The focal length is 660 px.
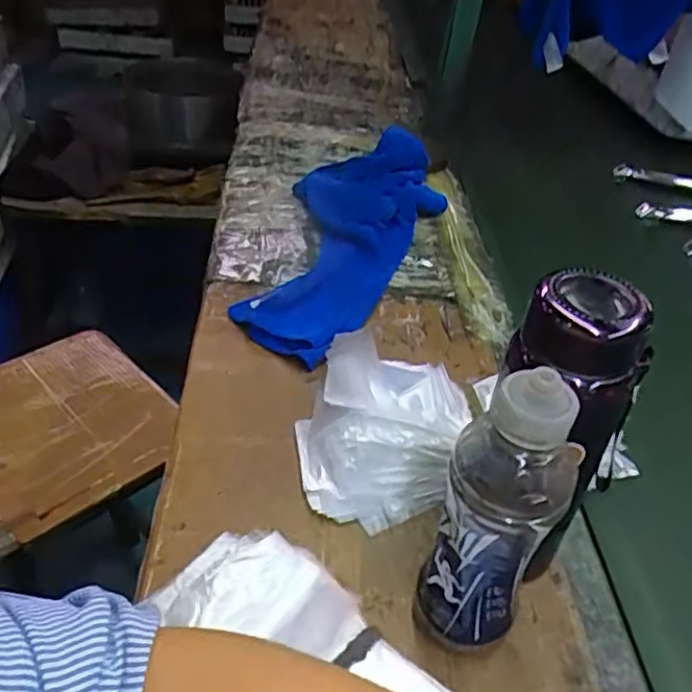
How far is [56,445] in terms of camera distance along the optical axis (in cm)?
79.8

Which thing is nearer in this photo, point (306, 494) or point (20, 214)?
point (306, 494)

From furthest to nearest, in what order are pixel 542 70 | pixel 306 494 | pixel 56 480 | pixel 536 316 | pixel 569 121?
pixel 569 121 → pixel 542 70 → pixel 56 480 → pixel 306 494 → pixel 536 316

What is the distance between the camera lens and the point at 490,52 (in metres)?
0.970

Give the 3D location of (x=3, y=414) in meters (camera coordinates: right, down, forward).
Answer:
(-0.432, 0.086, 0.834)

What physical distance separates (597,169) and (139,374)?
91.1 centimetres

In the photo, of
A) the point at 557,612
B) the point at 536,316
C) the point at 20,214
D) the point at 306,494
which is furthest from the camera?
the point at 20,214

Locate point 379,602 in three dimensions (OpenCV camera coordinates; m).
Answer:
(0.024, 0.185, 0.475)

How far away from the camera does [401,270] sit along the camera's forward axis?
806 millimetres

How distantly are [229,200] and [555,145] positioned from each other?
622 mm

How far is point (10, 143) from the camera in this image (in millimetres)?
1444

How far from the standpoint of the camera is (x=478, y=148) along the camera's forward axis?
1133mm

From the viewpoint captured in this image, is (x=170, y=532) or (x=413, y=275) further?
(x=413, y=275)

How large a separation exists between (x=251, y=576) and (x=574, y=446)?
0.738 feet

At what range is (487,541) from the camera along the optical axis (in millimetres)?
375

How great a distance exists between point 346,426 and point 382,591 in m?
0.126

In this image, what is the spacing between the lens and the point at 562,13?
0.945 m

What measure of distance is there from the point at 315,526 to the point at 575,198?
3.285 ft

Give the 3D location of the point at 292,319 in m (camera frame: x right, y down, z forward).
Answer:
(-0.057, -0.028, 0.700)

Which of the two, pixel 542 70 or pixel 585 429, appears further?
pixel 542 70

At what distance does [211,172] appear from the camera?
131.2cm

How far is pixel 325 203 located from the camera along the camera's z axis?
0.888 m

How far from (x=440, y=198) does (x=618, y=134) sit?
0.492m
